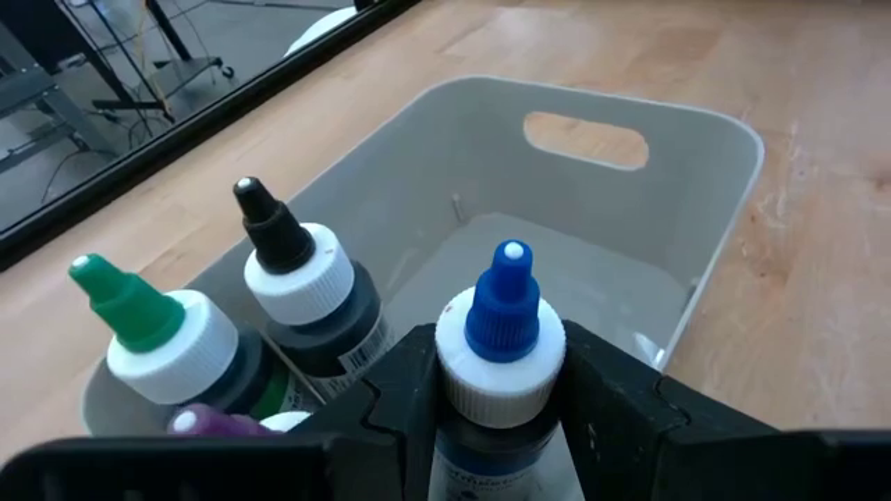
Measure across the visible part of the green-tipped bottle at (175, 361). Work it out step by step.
Physical span ≈ 2.9 cm
Edges: (160, 404), (200, 293)
Span in the image = sqrt((200 - 160)^2 + (404 - 293)^2) = 118 px
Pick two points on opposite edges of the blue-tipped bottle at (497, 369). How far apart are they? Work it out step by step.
Physical span ≈ 2.2 cm
Edges: (444, 369), (558, 369)
Span in the image = 558 - 444 = 114 px
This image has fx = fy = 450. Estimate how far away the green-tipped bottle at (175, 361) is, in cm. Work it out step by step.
Depth = focal length * physical span / span in the image = 450 * 2.9 / 118 = 11.1 cm
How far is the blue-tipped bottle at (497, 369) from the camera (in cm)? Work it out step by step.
Depth = focal length * physical span / span in the image = 450 * 2.2 / 114 = 8.7 cm
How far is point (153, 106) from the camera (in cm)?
261.8
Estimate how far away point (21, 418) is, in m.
0.236
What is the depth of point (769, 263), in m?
0.203
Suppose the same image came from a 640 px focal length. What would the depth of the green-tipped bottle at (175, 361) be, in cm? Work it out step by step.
Depth = focal length * physical span / span in the image = 640 * 2.9 / 118 = 15.7 cm
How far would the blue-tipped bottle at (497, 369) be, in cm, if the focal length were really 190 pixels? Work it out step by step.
Depth = focal length * physical span / span in the image = 190 * 2.2 / 114 = 3.7 cm
